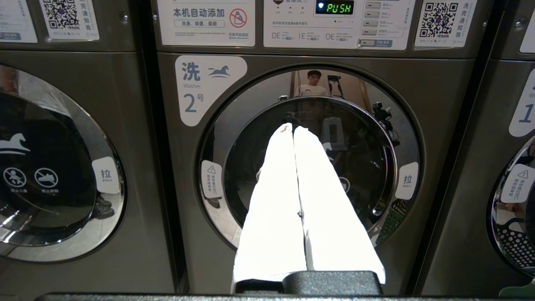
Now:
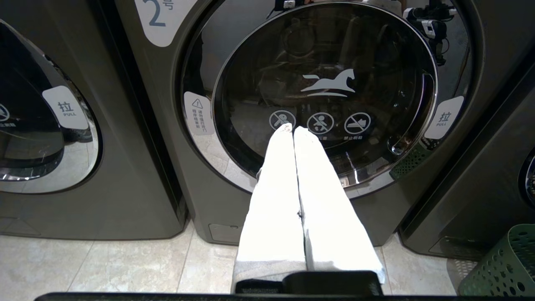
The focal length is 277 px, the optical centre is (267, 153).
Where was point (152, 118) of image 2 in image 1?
[170, 188]
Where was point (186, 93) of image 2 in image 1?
[204, 161]
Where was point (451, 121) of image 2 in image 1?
[414, 183]
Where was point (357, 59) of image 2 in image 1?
[333, 137]
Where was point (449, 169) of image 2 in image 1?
[429, 233]
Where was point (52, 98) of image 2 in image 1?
[98, 166]
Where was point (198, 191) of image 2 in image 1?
[202, 259]
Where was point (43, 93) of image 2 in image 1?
[93, 162]
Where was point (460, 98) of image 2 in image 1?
[415, 163]
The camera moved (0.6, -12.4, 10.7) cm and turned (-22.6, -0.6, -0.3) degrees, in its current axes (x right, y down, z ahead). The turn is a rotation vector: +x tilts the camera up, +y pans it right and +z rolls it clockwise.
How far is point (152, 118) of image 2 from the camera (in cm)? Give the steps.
In image 1: (170, 188)
Lens distortion: small
Without the rotation = (170, 188) rotated by (22.6, 0.6, 0.3) degrees = (171, 76)
Disparity in y = 76 - 118 = -42 px
Pixels from centre = 76 - 153 = -77 px
Depth = (focal length * move down - pixels from centre * move ahead) / disparity = (277 * (-12.4) - (-77) * 10.7) / (-42) = (-3434.8 - (-823.9)) / (-42) = -2610.9 / (-42) = 62.2 cm
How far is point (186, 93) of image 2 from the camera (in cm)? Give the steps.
In image 1: (204, 161)
Lens distortion: small
Without the rotation = (204, 161) rotated by (22.6, 0.6, 0.3) degrees = (203, 47)
Disparity in y = 47 - 93 = -46 px
Pixels from centre = 47 - 153 = -106 px
Depth = (focal length * move down - pixels from centre * move ahead) / disparity = (277 * (-12.4) - (-106) * 10.7) / (-46) = (-3434.8 - (-1134.2)) / (-46) = -2300.6 / (-46) = 50.0 cm
